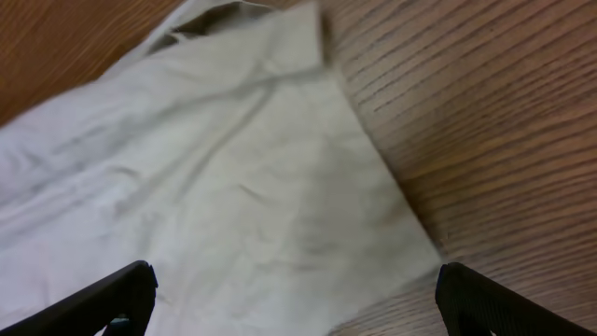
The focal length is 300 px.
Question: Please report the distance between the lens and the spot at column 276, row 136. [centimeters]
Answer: That's 24.9 cm.

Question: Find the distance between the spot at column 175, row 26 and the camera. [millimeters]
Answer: It's 263 mm away.

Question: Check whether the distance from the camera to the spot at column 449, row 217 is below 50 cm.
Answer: yes

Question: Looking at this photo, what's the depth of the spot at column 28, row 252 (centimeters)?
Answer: It's about 36.6 cm away.

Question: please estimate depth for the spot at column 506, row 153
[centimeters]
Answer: About 20.1 cm from the camera.

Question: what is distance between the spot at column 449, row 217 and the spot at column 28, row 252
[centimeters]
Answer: Estimated: 46.7 cm.

